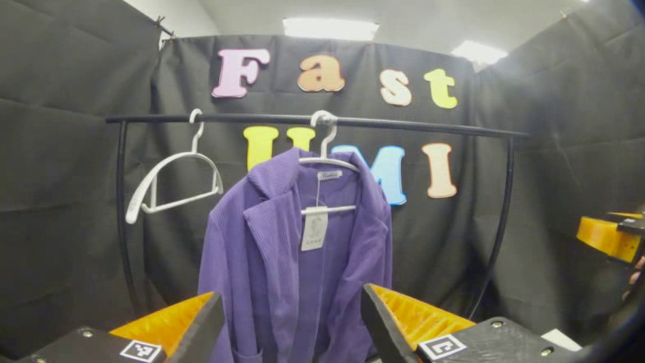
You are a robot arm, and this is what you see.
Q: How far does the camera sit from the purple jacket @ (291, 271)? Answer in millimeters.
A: 389 mm.
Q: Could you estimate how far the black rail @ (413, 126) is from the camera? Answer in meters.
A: Estimated at 0.473 m.
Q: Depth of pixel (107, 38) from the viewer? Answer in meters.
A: 0.693 m, roughly.
